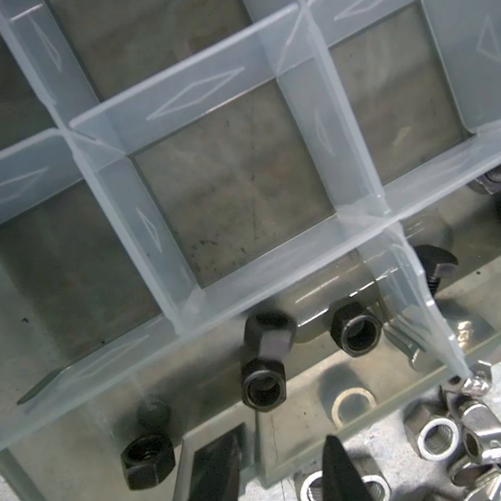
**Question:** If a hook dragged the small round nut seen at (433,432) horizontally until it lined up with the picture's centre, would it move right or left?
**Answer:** Left

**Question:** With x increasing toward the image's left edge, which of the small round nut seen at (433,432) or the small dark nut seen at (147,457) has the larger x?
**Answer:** The small dark nut

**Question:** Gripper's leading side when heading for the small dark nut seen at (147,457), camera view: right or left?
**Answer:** Left

